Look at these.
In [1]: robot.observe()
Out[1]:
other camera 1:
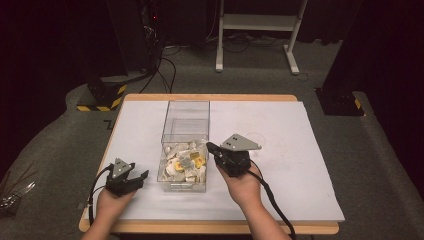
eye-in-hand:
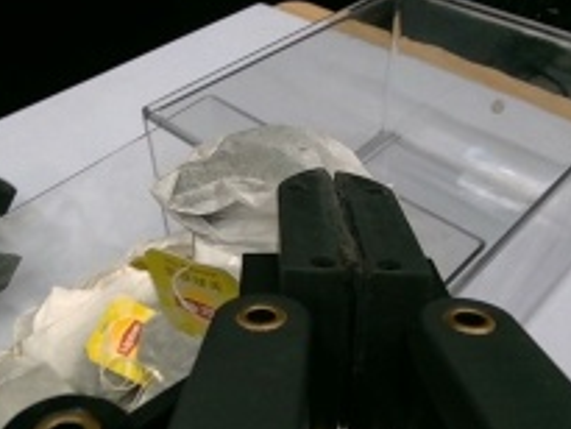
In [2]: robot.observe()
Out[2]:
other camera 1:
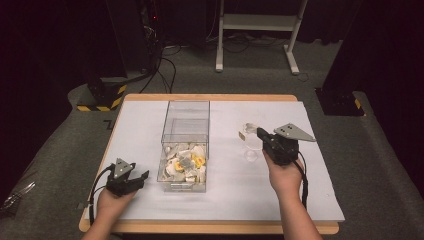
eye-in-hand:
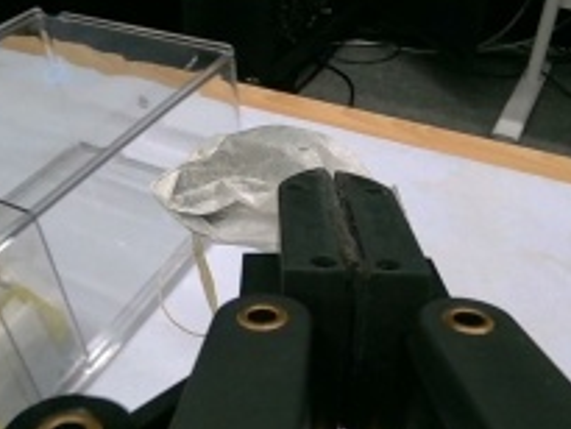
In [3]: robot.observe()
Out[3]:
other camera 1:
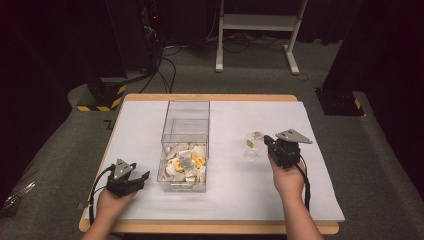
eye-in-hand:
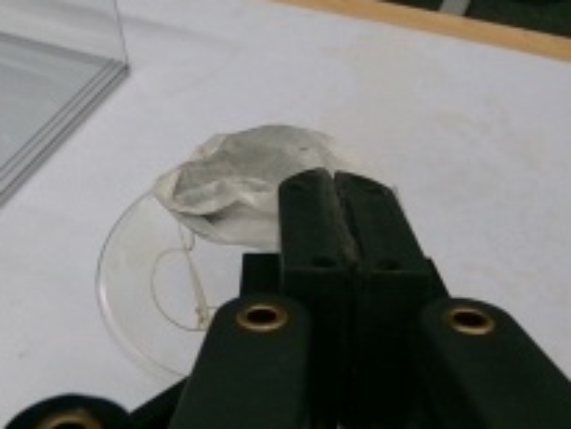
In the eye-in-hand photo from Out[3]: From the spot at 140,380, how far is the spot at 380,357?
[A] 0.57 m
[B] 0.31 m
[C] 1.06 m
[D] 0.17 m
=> [D]
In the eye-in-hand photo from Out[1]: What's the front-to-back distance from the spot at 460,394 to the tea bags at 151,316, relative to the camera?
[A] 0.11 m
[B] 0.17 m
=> [B]
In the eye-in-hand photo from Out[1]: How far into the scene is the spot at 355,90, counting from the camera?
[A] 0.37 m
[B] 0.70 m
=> [A]
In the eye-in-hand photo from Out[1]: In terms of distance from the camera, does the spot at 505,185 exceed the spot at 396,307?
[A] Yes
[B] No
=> [A]
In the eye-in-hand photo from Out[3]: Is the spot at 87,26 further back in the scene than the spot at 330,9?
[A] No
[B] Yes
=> [A]
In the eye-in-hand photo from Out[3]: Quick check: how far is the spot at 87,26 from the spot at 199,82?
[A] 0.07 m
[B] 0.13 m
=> [A]
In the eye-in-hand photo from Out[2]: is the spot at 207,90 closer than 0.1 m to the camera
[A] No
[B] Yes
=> [A]
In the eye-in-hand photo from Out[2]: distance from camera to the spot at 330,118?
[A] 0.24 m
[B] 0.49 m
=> [B]
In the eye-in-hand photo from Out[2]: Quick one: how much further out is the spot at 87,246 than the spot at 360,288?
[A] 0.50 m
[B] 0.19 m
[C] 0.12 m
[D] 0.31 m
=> [B]
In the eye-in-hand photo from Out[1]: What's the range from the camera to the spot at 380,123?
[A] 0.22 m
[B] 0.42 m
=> [B]
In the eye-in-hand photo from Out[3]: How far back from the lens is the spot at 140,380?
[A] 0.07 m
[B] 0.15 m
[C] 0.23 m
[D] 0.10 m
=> [C]
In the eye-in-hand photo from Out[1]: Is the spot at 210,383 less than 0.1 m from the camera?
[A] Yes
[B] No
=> [A]
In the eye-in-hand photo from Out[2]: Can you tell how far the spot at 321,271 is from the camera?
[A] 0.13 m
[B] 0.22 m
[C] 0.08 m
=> [C]
